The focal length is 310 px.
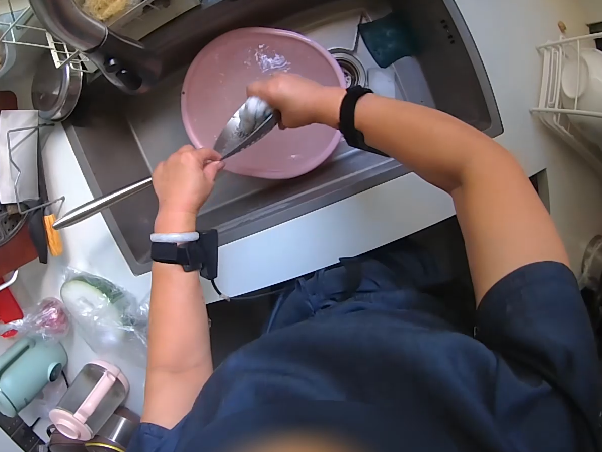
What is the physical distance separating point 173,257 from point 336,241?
261 mm

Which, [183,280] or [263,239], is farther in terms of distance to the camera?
[263,239]

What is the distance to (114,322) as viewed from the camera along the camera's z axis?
46.0cm

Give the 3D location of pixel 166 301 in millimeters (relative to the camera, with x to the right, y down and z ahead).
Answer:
(-162, 95, 348)

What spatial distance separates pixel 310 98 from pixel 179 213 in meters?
0.224

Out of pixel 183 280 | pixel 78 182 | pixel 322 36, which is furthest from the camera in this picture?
pixel 322 36

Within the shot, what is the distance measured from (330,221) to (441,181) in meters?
0.230

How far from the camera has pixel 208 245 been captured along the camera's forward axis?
1.372 ft

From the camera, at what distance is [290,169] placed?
57.9 centimetres

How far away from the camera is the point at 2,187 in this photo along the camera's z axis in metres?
0.357

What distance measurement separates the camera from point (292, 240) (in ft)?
1.652

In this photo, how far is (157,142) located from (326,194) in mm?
428

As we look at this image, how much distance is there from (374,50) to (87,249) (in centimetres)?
75.6

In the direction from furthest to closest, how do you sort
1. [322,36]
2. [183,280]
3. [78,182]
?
[322,36]
[78,182]
[183,280]

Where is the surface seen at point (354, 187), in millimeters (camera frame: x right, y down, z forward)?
(88, -61, 498)

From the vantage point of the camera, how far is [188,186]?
0.377 meters

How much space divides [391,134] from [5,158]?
0.617 metres

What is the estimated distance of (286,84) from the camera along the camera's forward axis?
38.5 centimetres

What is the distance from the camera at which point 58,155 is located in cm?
45.8

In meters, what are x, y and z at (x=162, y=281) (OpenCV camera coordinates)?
(-0.169, 0.071, 0.354)

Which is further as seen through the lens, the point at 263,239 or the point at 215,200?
the point at 215,200

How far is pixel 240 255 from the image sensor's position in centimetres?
51.2
